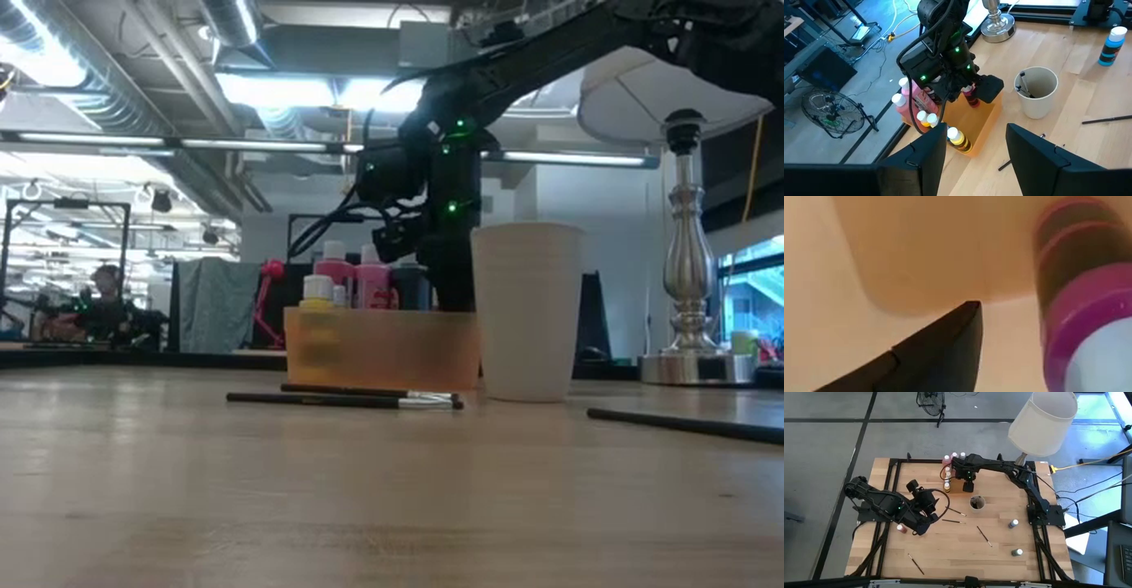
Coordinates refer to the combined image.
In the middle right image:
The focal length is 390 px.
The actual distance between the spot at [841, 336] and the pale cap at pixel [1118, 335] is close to 13.0 cm.
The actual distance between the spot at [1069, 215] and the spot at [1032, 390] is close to 8.5 cm.
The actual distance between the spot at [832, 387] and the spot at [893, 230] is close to 8.8 cm.
